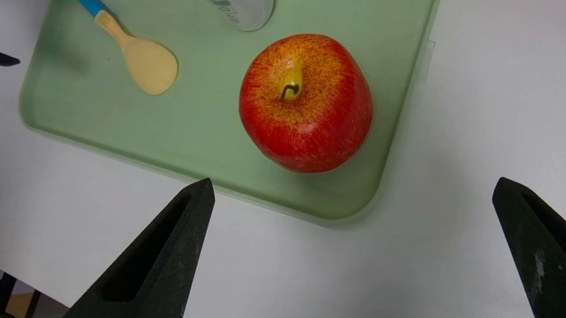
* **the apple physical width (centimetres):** 7.0
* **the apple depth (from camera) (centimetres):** 19.4
